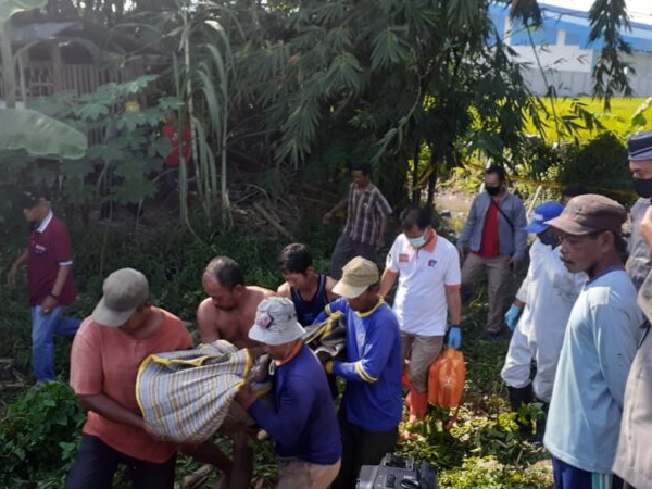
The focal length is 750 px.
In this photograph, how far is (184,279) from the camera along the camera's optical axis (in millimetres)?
8110

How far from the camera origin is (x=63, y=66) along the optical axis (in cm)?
915

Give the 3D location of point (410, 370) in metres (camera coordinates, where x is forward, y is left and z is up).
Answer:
(5.18, -0.58, -0.86)

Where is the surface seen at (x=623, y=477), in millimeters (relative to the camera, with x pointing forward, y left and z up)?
(2594, -1006, -791)

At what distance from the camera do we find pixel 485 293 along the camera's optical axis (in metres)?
8.14

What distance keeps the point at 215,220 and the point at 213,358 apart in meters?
5.78

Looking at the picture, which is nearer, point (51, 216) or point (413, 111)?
point (51, 216)

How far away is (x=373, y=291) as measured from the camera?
3.76 m

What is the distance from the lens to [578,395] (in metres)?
2.90

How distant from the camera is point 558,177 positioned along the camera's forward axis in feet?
34.2

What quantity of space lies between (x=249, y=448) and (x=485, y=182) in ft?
13.4

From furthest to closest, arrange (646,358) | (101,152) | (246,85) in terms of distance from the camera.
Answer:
(246,85) → (101,152) → (646,358)

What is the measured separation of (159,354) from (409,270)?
7.48 feet

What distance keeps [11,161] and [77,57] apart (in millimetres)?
2644

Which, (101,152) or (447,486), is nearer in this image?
(447,486)

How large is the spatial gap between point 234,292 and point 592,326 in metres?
1.83

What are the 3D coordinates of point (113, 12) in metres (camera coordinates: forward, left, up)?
(9.66, 2.79, 3.05)

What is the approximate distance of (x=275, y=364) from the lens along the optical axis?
131 inches

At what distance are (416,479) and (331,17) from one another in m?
6.38

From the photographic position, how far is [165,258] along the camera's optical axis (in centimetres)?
858

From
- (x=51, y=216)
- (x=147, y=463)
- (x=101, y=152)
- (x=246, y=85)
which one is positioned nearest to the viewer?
(x=147, y=463)

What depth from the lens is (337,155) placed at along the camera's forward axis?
8.85 metres
